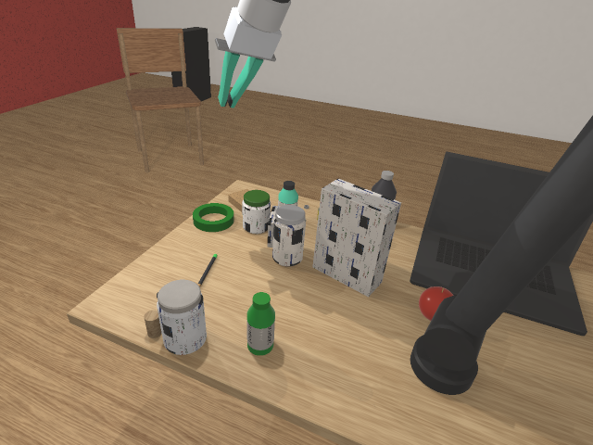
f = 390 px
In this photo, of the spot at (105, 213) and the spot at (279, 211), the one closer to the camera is the spot at (279, 211).
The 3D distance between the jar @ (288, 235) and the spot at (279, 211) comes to 2.3 inches.
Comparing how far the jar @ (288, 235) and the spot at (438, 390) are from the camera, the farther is the jar @ (288, 235).
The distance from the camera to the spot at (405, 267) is 37.0 inches.
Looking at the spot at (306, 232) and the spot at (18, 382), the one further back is the spot at (18, 382).
